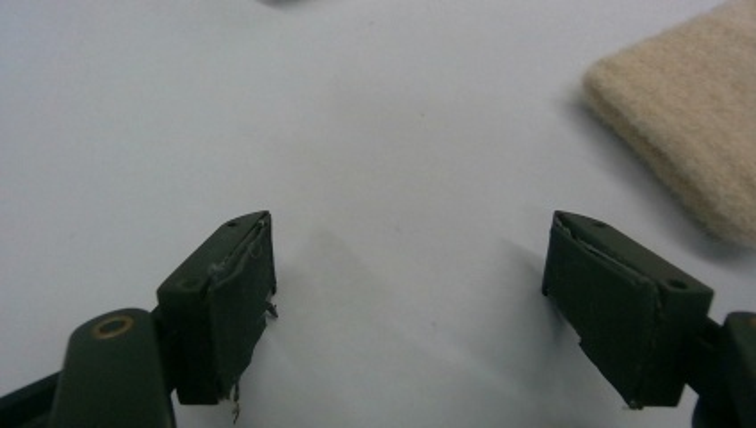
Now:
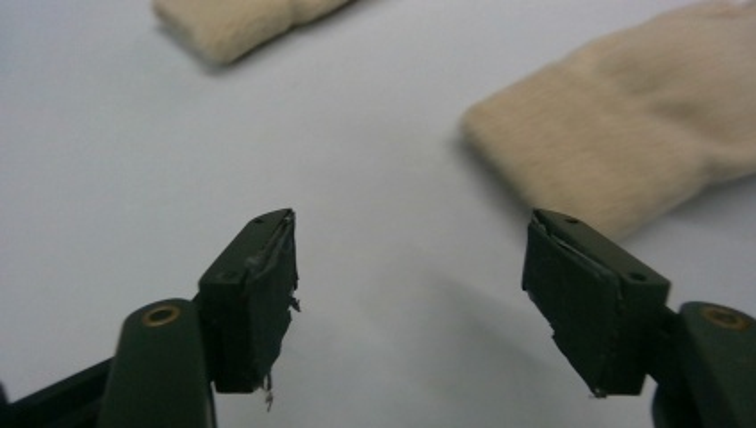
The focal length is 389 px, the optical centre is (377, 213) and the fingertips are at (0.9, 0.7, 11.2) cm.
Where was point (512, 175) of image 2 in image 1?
[661, 144]
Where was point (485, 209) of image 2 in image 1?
[616, 183]
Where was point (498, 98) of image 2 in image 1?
[635, 53]
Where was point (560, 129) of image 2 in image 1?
[727, 92]
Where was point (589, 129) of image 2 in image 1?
out of view
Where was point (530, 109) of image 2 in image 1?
[681, 67]
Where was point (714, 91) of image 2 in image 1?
out of view
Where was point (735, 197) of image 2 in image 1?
out of view
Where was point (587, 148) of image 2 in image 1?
out of view
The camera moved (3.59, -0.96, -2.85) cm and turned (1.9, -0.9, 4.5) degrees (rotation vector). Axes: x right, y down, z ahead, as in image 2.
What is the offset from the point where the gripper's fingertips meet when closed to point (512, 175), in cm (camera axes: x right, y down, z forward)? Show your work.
Match in image 1: (661, 144)
Lens distortion: small
Without the rotation = (661, 144) rotated by (-1.9, 0.9, -4.5) degrees = (663, 134)
Disparity in x = 663 − 512 = 151 px
Pixels from centre = 663 − 377 = 286 px
Depth = (focal length × move right − pixels from centre × move ahead) ÷ disparity = (389 × 3.59 − 286 × (-2.85)) ÷ 151 = (1396.51 − (-815.1)) ÷ 151 = 2211.61 ÷ 151 = 14.6 cm
Right of the camera = (x − centre x) × depth ÷ focal length = (512 − 377) × 14.6 ÷ 389 = 5.1 cm
Down from the camera = (y − centre y) × depth ÷ focal length = (175 − 213) × 14.6 ÷ 389 = -1.4 cm
From the fingertips = (right, down, depth) − fingertips = (5.1, -1.4, 14.6) − (0.9, 0.7, 11.2) = (4.2, -2.1, 3.4) cm
Between the fingers? no
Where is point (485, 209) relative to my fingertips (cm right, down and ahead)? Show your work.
Match in image 1: (616, 183)
Lens distortion: small
Without the rotation = (616, 183) rotated by (-1.9, 0.9, -4.5) degrees = (621, 177)
Disparity in x = 621 − 485 = 136 px
Pixels from centre = 621 − 377 = 244 px
Depth = (focal length × move right − pixels from centre × move ahead) ÷ disparity = (389 × 3.59 − 244 × (-2.85)) ÷ 136 = (1396.51 − (-695.4)) ÷ 136 = 2091.91 ÷ 136 = 15.4 cm
Right of the camera = (x − centre x) × depth ÷ focal length = (485 − 377) × 15.4 ÷ 389 = 4.3 cm
Down from the camera = (y − centre y) × depth ÷ focal length = (209 − 213) × 15.4 ÷ 389 = -0.2 cm
From the fingertips = (right, down, depth) − fingertips = (4.3, -0.2, 15.4) − (0.9, 0.7, 11.2) = (3.4, -0.9, 4.2) cm
Between the fingers? no
